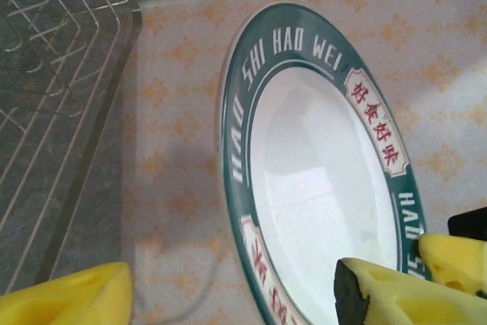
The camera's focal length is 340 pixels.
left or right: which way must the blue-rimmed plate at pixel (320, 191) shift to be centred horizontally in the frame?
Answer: Left.
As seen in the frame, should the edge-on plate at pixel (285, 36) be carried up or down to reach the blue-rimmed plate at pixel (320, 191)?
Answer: Down.
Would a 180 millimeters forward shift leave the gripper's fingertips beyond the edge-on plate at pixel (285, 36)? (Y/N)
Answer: Y.
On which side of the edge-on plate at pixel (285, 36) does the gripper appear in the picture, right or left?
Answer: Left.
